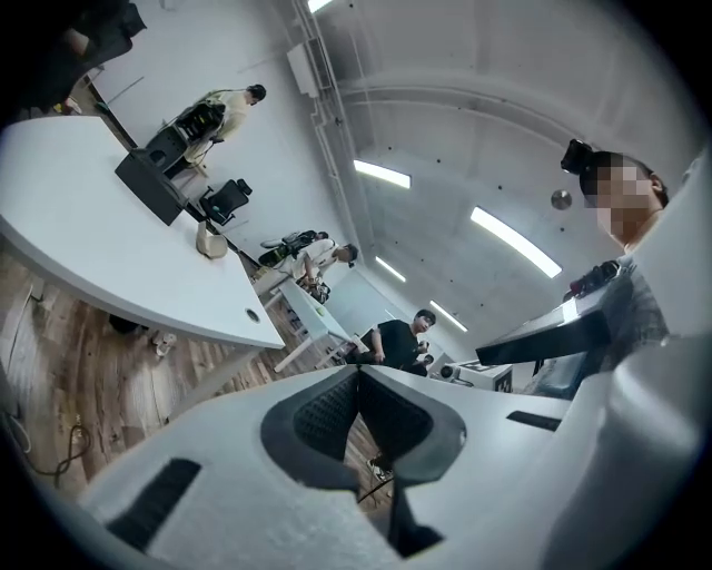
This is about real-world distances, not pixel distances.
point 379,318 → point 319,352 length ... 8.1 ft
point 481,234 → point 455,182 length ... 3.5 ft
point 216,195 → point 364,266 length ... 16.5 ft
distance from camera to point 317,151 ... 10.1 ft
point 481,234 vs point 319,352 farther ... point 319,352
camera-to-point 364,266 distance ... 20.7 ft
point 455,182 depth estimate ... 7.4 ft
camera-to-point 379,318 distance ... 17.0 ft
